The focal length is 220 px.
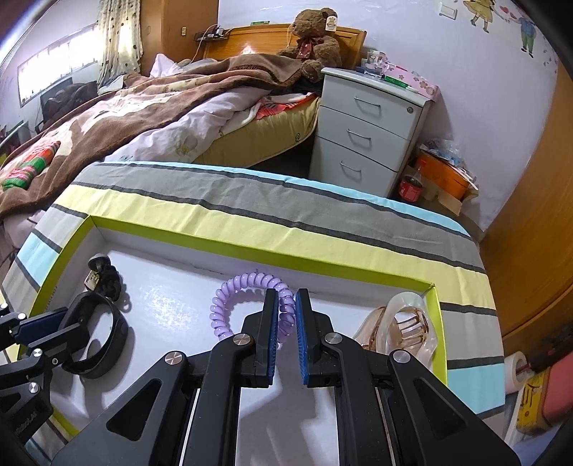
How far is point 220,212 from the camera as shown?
0.193m

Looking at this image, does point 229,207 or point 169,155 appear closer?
point 229,207

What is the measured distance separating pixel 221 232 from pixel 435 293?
169mm

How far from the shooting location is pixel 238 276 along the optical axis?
0.142 metres

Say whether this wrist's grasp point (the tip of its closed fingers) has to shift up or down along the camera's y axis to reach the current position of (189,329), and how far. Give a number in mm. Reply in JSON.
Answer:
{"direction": "down", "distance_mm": 19}

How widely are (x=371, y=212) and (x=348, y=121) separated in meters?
0.696

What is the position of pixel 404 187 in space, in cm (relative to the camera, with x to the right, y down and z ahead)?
(51.6, -22.9, 83.3)

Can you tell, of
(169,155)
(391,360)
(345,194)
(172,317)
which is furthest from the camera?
(169,155)

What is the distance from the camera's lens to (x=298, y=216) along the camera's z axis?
0.648ft

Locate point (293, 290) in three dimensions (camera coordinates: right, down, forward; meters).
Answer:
(0.006, 0.033, 0.145)

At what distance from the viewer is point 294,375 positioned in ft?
0.366

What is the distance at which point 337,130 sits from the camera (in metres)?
0.791

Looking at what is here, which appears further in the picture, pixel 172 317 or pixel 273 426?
pixel 172 317

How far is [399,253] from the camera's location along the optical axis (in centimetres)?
18.0

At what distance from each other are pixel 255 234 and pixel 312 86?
2.981ft

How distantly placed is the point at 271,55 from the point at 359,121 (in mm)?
531

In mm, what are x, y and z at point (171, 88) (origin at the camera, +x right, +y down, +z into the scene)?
(-557, -746, 781)

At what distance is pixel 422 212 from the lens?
0.730ft

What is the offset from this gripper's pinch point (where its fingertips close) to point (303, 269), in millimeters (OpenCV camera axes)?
(10, -19, 4)

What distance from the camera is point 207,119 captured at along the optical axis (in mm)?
495

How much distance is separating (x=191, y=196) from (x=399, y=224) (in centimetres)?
21.2

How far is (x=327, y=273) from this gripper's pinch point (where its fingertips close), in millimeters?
30

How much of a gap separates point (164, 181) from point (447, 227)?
1.107 feet

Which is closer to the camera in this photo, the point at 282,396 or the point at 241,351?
the point at 241,351

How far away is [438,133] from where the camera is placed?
83.5cm

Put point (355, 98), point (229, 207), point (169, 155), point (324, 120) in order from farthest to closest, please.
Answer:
1. point (324, 120)
2. point (355, 98)
3. point (169, 155)
4. point (229, 207)

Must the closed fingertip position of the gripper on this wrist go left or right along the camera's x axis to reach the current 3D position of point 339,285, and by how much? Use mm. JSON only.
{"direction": "right", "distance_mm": 34}
